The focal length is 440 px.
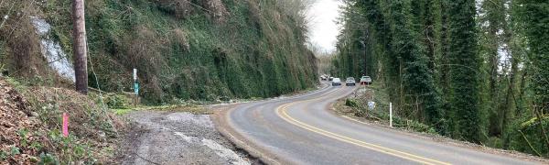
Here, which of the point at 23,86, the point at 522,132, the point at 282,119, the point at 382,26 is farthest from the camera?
the point at 382,26

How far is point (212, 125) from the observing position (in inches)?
607

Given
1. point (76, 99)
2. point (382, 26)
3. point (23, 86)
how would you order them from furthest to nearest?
point (382, 26), point (76, 99), point (23, 86)

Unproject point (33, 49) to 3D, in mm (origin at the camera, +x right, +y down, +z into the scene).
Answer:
(-8394, -1163, 15461)

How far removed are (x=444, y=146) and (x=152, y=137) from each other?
26.0ft

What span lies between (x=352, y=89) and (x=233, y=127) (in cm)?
4431

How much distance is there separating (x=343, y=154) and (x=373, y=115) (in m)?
11.4

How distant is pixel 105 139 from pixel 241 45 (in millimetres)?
32992

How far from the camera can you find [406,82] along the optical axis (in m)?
28.4

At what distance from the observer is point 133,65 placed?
86.0ft

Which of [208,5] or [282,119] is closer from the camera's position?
[282,119]

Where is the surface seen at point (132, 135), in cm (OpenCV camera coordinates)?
(-370, 137, 1154)

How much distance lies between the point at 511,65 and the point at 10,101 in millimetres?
31765

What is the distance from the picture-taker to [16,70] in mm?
14383

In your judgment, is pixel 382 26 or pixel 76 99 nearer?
pixel 76 99

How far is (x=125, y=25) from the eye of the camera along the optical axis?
27.4 m

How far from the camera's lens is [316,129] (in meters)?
15.0

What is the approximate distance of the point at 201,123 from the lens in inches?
620

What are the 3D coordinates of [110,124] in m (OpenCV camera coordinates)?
(-4.15, 1.05, 11.23)

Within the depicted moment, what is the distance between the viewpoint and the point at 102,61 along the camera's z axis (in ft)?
79.1

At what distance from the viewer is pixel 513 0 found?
25766 mm

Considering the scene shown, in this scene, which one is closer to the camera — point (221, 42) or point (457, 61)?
point (457, 61)

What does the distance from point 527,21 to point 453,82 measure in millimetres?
6372
